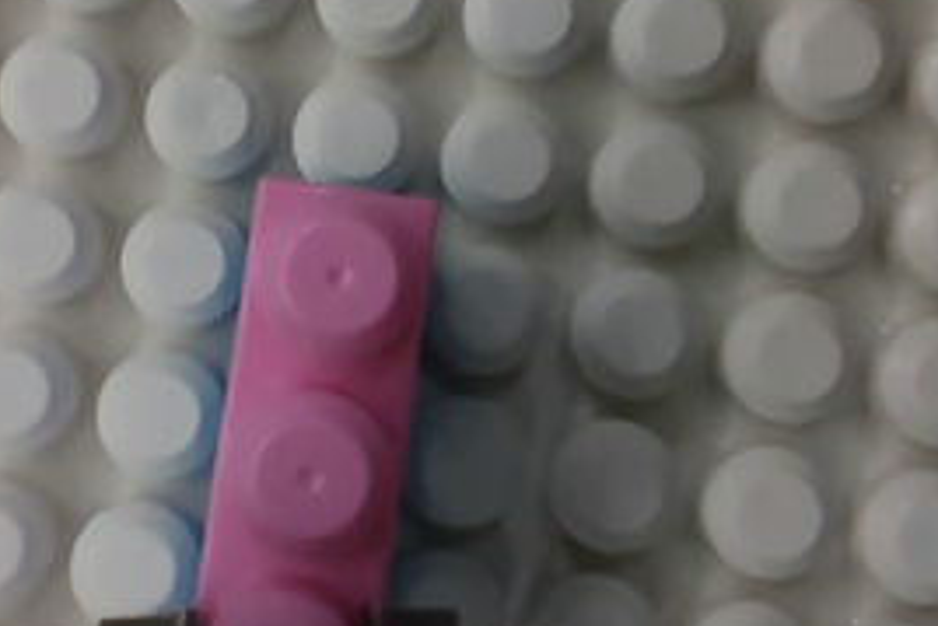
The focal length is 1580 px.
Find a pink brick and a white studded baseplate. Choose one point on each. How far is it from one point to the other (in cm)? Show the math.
Pink brick: pixel (309, 473), depth ~ 25.5 cm
White studded baseplate: pixel (908, 148), depth ~ 33.1 cm
Difference across the image ~ 13.7 cm
Depth difference = 33.1 - 25.5 = 7.6 cm
Distance = sqrt(difference across the image**2 + depth difference**2) = sqrt(13.7**2 + 7.6**2) = 15.7 cm
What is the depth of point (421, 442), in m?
0.327
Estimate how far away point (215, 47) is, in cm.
33.6
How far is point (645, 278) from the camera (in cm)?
32.6
